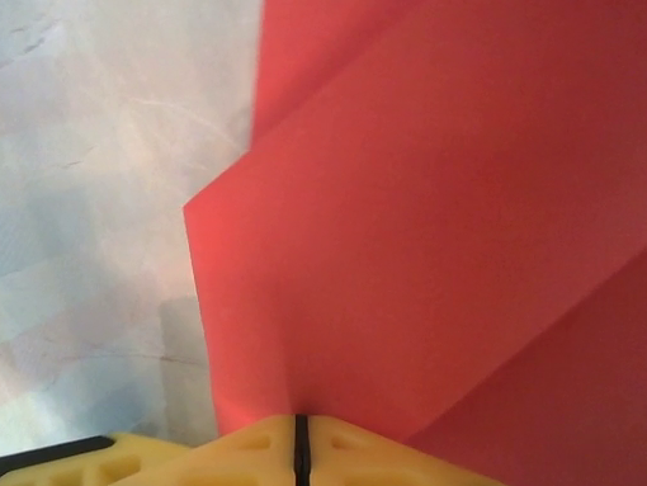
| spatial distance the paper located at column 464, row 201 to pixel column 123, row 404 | 12.9 cm. |
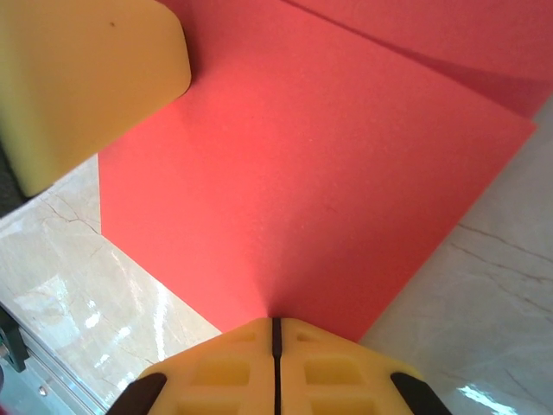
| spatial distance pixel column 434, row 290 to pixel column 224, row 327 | 6.4 cm. |
